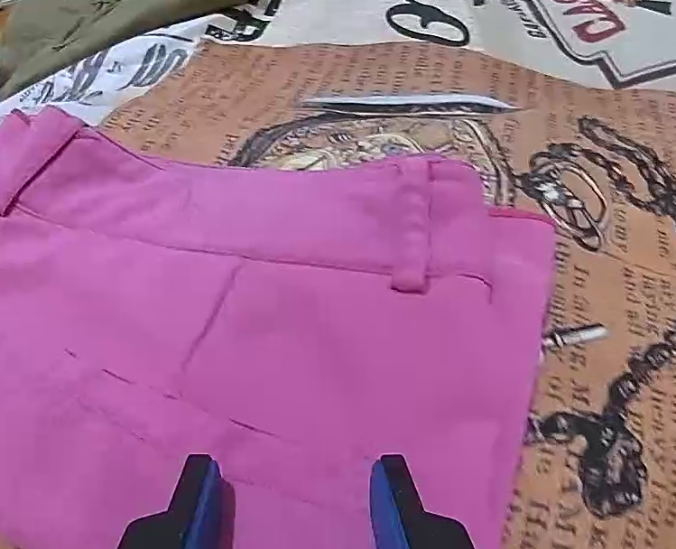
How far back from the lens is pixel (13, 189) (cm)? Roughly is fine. 19
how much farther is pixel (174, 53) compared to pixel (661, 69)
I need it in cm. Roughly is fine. 7
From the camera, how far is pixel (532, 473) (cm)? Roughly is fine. 14
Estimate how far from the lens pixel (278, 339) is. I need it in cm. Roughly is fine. 14
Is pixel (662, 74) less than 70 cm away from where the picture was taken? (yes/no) Yes.
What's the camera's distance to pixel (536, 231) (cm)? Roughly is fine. 18
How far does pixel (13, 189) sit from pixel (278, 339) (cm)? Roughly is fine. 13
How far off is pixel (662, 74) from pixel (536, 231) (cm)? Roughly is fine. 21
